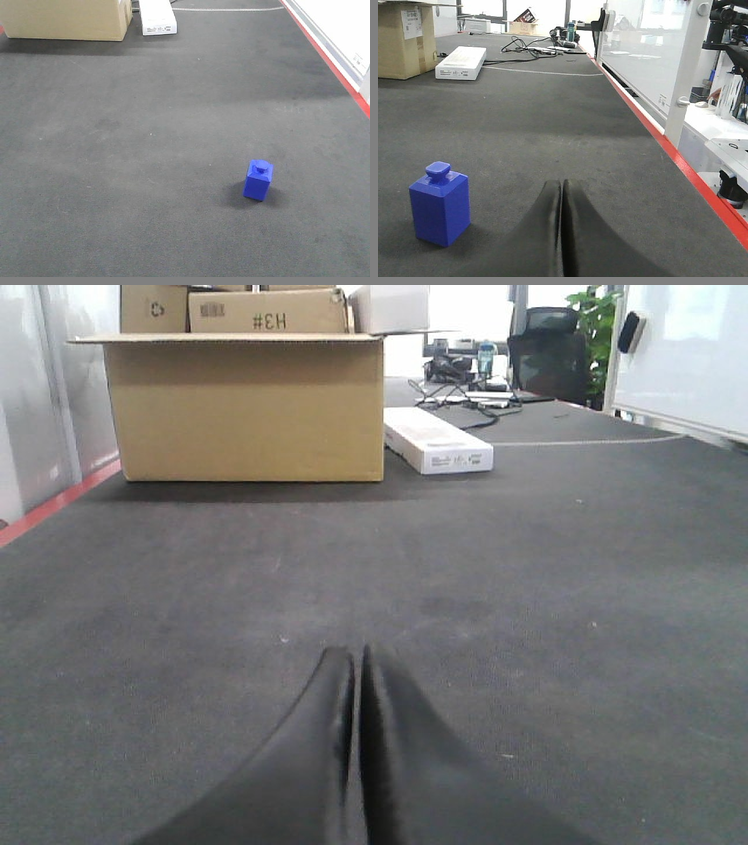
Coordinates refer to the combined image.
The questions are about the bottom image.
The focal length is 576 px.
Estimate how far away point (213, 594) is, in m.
0.582
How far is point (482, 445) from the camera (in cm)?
108.4
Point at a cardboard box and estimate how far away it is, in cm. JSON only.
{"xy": [246, 407], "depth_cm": 94.8}
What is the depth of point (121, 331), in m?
0.967
